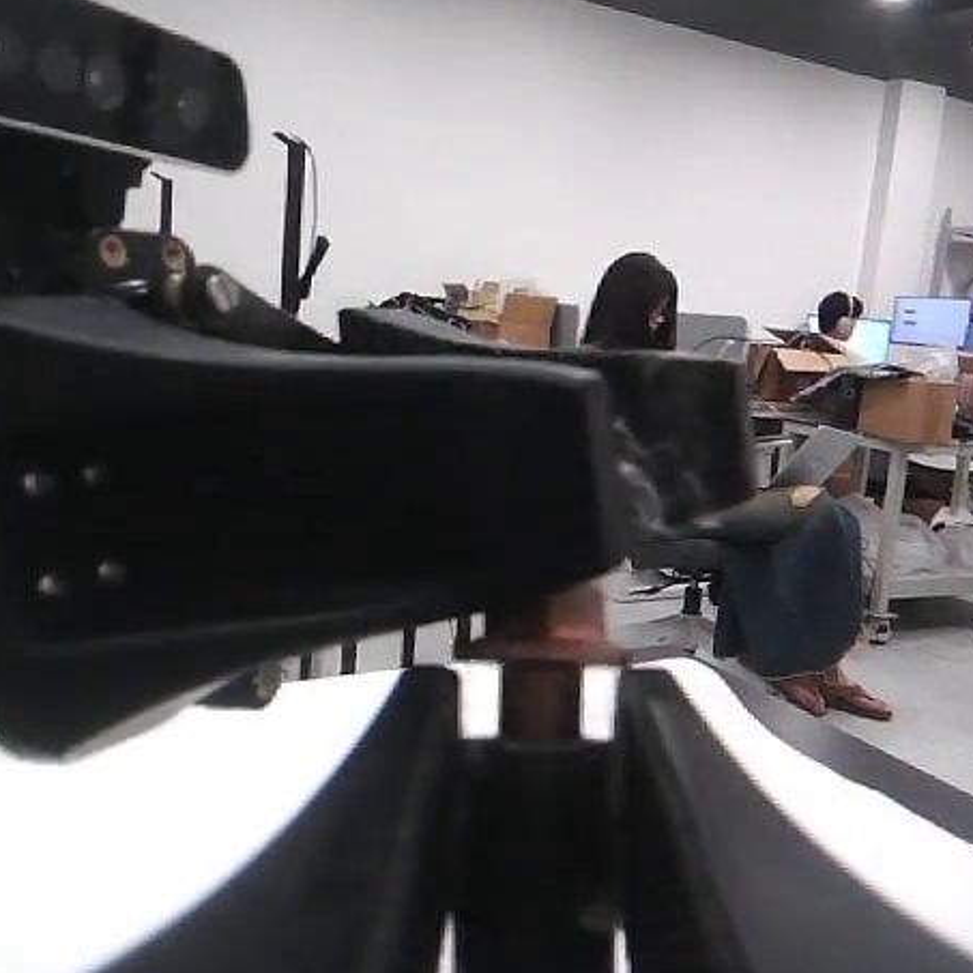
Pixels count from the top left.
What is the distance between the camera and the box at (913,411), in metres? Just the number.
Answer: 3.49
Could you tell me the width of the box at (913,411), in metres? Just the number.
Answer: 0.21
